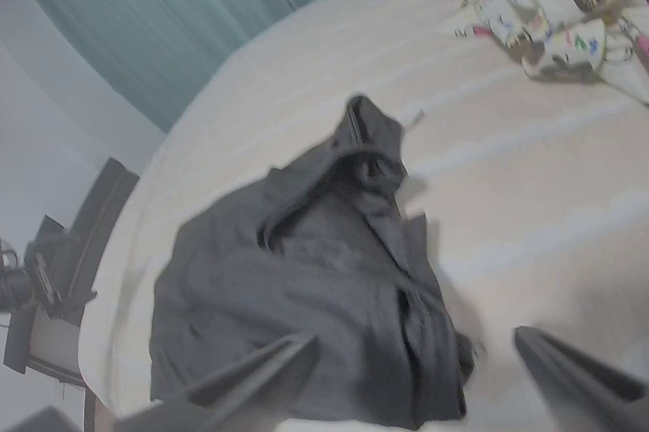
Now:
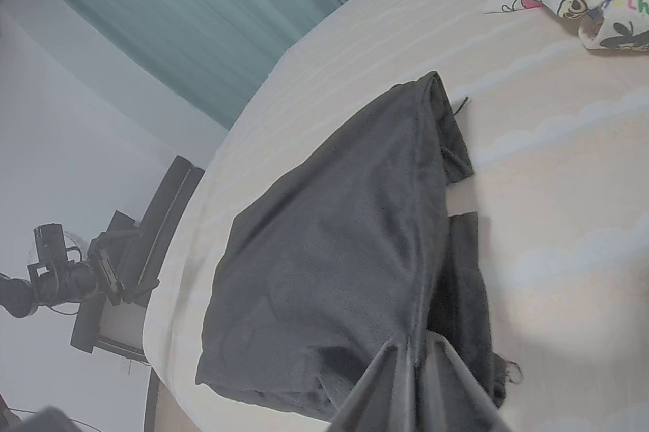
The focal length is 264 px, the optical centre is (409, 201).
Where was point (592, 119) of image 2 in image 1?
[531, 135]
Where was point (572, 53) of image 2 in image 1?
[515, 79]
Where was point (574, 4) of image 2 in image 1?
[520, 36]
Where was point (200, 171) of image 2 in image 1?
[134, 176]
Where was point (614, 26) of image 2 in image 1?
[553, 57]
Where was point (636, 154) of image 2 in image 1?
[568, 164]
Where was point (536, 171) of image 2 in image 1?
[484, 178]
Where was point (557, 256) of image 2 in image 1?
[504, 248]
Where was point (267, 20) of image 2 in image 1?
[216, 19]
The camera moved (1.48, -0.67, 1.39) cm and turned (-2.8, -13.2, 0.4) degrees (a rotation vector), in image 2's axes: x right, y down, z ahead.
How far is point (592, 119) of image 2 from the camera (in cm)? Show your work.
In image 1: (531, 135)
Lens distortion: too large to triangulate
Estimated depth ≈ 13.2 cm
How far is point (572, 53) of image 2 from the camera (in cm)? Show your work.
In image 1: (515, 79)
Lens distortion: too large to triangulate
Estimated depth ≈ 16.2 cm
